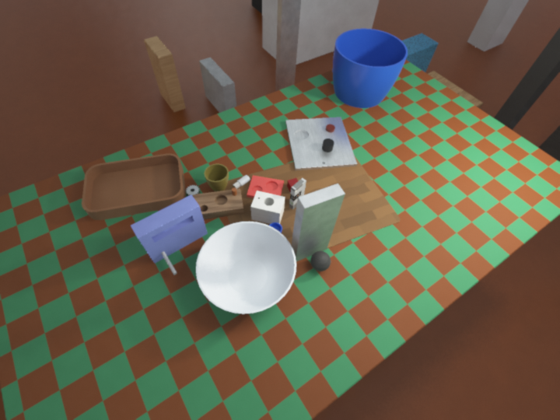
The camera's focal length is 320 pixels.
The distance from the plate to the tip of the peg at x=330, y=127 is 0.8 cm.
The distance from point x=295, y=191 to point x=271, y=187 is 10.5 cm.
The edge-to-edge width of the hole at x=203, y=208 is 1.8 cm.
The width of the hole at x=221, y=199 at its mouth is 2.9 cm.
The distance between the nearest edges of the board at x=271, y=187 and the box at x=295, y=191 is 2.7 cm.
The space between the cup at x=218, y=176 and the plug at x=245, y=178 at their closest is 1.3 cm.
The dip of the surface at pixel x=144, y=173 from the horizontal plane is 0 degrees.
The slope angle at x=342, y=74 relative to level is 84 degrees.
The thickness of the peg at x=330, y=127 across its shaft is 2.5 cm.
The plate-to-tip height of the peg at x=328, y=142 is 2.2 cm.
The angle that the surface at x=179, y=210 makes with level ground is 1 degree.
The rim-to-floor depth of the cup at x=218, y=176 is 4.4 cm.
